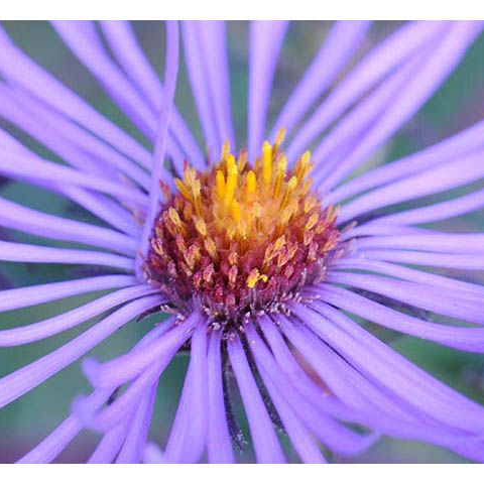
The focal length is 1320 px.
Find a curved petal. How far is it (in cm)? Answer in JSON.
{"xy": [159, 141], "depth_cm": 7.5}
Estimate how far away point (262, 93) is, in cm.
9.4
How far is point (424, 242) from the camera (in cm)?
8.7
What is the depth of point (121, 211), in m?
0.088
